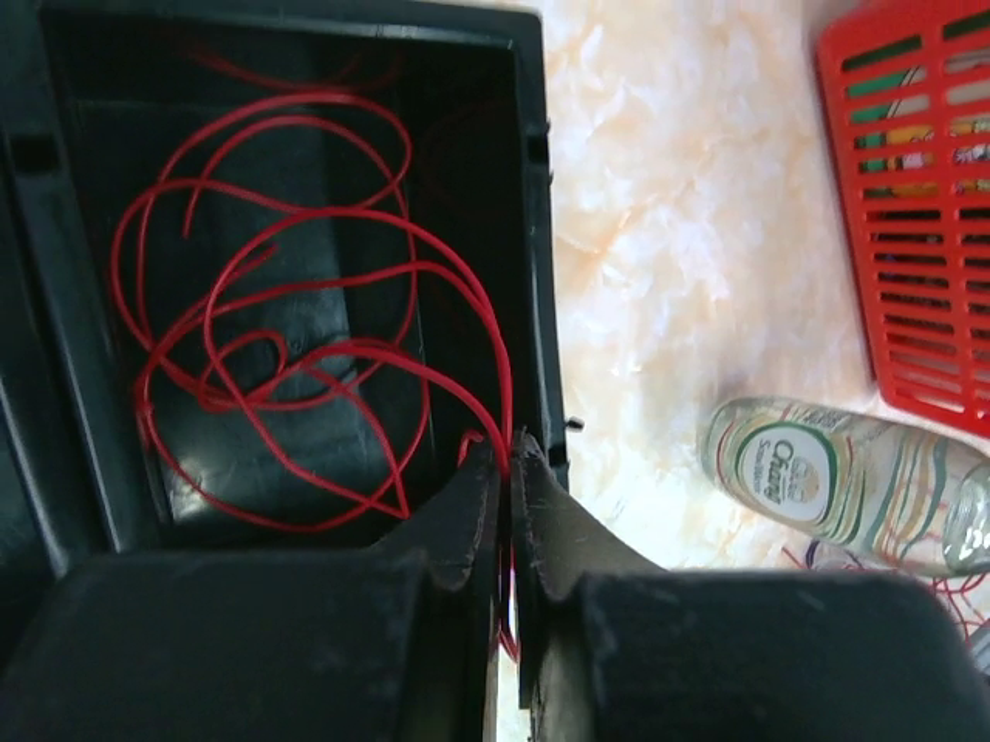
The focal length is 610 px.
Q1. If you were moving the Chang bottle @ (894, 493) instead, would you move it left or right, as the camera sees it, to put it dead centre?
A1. left

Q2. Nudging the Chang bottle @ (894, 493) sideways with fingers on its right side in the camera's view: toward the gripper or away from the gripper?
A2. toward the gripper

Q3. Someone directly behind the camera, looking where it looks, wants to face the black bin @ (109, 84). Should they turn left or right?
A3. left

